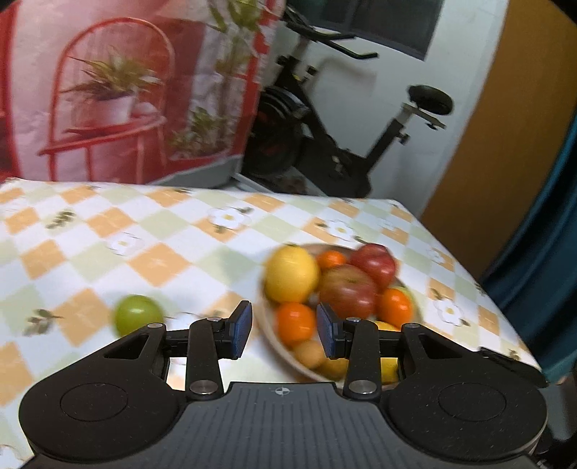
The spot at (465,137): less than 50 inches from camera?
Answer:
Yes
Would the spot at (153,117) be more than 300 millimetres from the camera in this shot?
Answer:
Yes
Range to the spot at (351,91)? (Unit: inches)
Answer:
It's roughly 48.3 inches from the lens.
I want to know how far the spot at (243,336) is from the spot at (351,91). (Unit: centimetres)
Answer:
I get 144.4 centimetres.
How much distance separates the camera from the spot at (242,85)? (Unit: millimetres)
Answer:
Close to 1002 millimetres.
